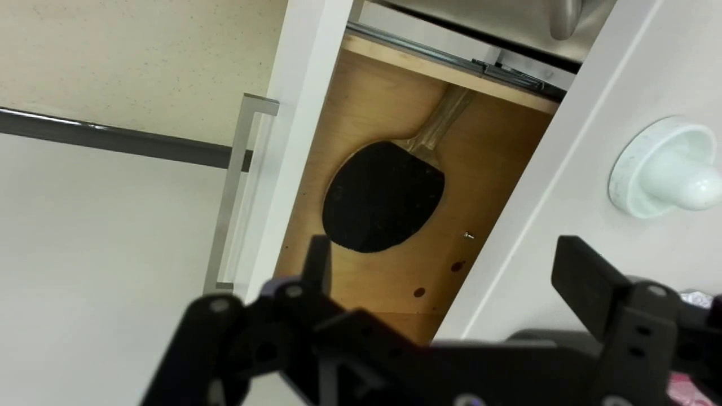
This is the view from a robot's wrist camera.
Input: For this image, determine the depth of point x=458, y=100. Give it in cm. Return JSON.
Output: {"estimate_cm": 48.9}
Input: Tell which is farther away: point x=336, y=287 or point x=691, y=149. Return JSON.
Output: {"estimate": "point x=336, y=287"}
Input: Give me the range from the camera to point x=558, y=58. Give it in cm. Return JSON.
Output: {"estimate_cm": 44.0}
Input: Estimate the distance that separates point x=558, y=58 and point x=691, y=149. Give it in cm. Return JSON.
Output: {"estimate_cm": 15.3}
